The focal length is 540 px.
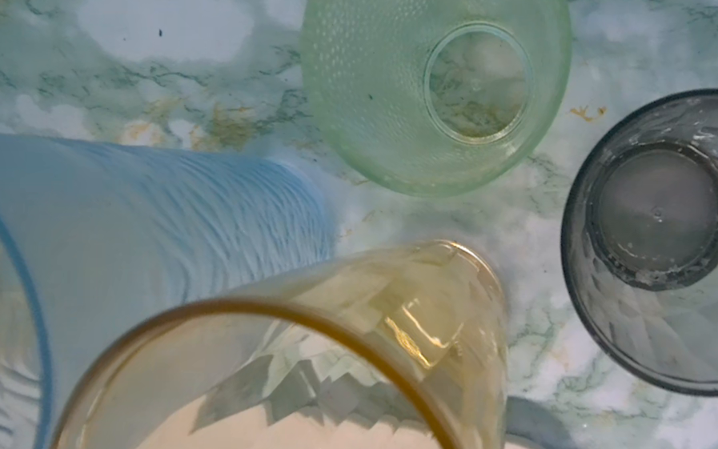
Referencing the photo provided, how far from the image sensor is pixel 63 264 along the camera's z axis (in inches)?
4.49

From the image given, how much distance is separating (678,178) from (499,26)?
0.288 ft

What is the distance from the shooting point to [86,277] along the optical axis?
11.8 cm

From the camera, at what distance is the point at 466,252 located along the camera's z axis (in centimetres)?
22.0

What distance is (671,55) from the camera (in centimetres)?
18.5

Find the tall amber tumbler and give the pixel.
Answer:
(250, 381)

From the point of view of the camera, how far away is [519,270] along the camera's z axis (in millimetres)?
214

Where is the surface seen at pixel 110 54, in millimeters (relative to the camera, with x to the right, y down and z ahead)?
(-110, -73, 270)

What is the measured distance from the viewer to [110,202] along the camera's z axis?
0.133 metres

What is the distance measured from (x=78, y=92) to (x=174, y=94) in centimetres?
4.9

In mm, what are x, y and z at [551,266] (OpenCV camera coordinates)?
(79, 16, 209)

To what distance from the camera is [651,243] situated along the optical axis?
19.1 cm

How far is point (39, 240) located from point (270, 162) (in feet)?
0.429

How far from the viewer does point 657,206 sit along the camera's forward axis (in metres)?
0.190

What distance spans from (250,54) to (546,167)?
0.136 meters
